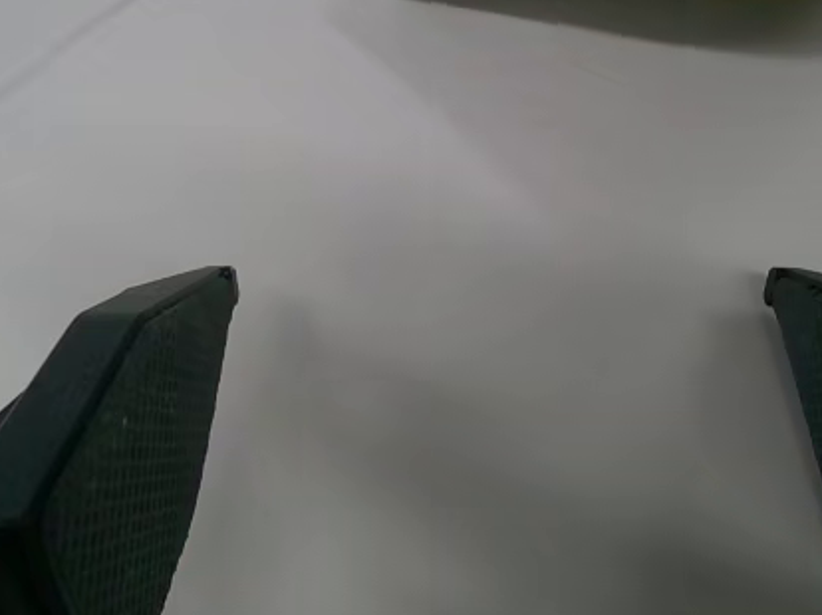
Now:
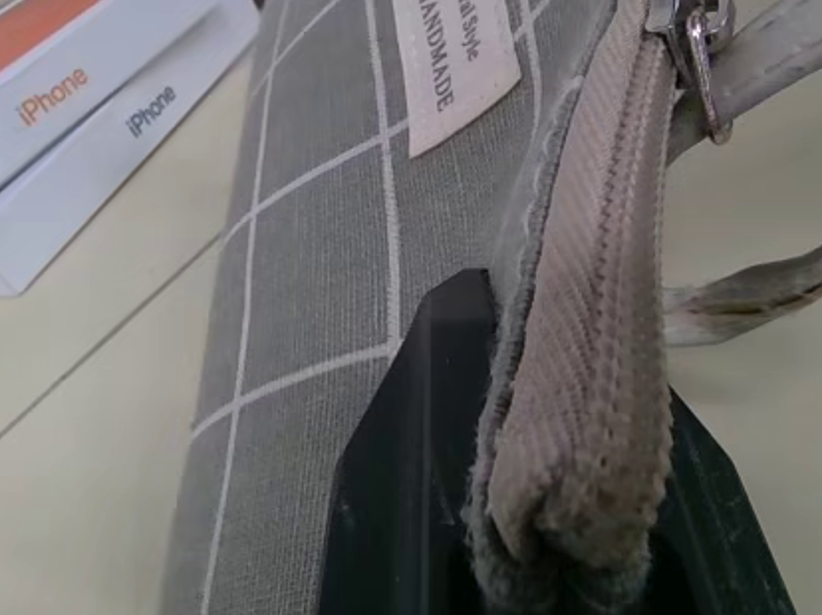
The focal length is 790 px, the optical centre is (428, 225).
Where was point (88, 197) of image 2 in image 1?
out of view
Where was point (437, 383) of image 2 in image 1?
on the gripper
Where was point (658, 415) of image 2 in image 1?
on the gripper
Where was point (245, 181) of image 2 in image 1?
out of view
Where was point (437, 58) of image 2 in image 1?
out of view
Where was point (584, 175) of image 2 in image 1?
moved
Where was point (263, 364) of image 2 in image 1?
out of view
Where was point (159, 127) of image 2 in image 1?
out of view
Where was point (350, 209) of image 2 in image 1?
out of view
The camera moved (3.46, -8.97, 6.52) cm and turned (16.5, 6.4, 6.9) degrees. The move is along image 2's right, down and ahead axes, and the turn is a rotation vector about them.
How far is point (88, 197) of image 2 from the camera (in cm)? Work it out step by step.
In image 1: out of view, so can't triangulate
Estimated depth ≈ 27.1 cm
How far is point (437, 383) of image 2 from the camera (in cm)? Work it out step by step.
In image 1: it moves with the camera, so can't triangulate
Estimated depth ≈ 7.0 cm
